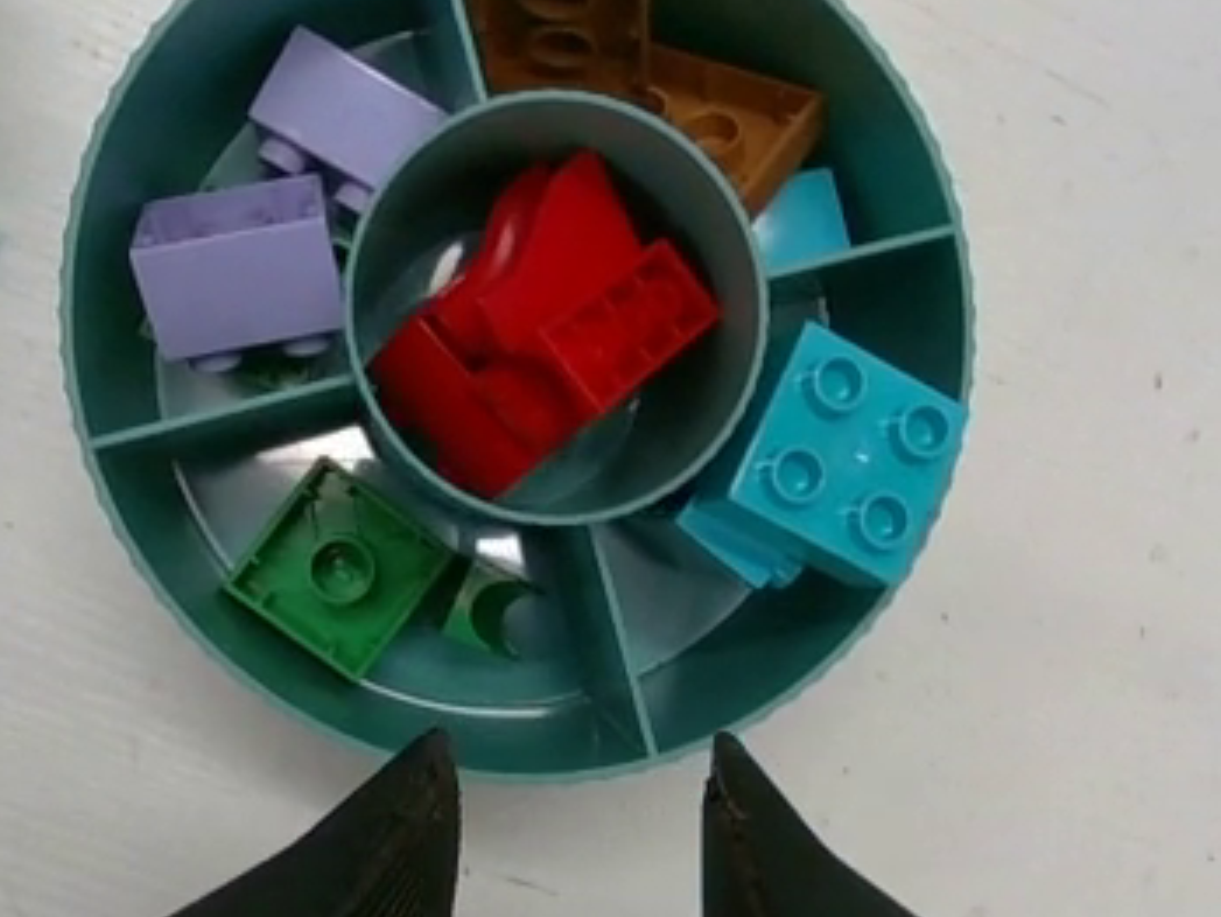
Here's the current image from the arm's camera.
Estimate depth: the teal divided bowl at 187,435.
=> 0.226 metres
open gripper how much for the small green lego at 341,568?
=> 0.033 metres
Quick one: depth of the purple lego at 334,120?
=> 0.247 metres
How far from the camera would you say the small green lego at 341,568 is?
=> 0.266 metres
